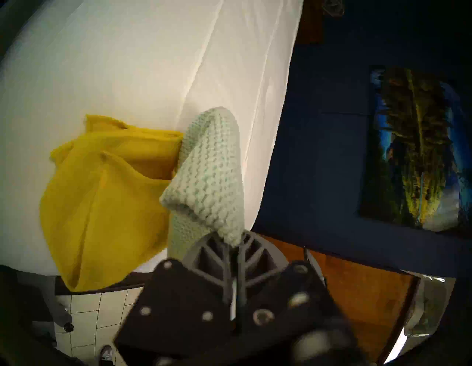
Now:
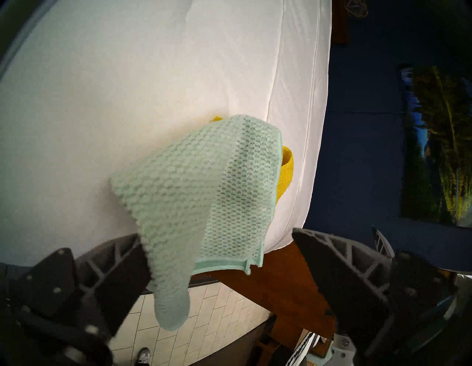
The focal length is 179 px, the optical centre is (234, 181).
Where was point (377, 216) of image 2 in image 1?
[335, 215]
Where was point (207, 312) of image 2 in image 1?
hidden
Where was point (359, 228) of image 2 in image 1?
[317, 227]
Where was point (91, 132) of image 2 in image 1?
out of view
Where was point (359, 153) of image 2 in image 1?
[321, 153]
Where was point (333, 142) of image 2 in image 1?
[297, 141]
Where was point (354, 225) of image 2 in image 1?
[312, 223]
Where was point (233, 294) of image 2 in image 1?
hidden
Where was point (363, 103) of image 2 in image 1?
[329, 104]
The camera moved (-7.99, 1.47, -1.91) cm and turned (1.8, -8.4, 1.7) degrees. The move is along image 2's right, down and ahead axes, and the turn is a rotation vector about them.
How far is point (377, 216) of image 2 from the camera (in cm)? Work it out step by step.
Same point in image 1: (335, 215)
Lens distortion: too large to triangulate
Depth by eye ~ 101.2 cm
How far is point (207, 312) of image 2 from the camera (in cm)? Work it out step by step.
Same point in image 1: hidden, so can't triangulate
Depth by eye ~ 153.1 cm
